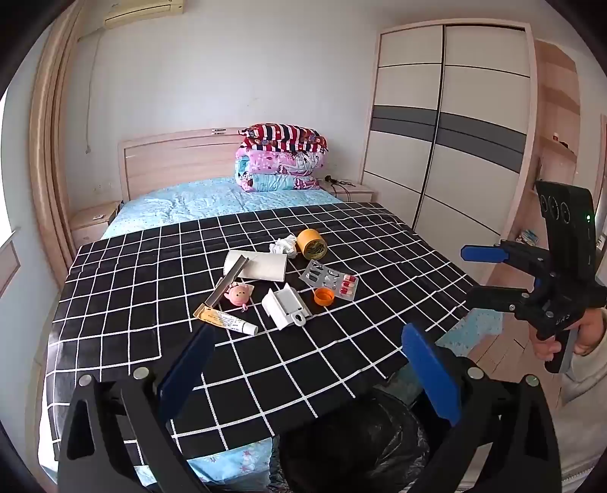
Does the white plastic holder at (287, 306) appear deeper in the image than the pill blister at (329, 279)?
no
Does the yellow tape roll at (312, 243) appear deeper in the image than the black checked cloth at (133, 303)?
yes
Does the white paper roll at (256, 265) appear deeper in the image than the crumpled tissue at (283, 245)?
no
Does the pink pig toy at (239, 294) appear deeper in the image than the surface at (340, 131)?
no
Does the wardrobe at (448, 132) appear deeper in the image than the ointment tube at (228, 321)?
yes
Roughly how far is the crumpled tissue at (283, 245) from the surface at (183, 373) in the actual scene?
35.3cm
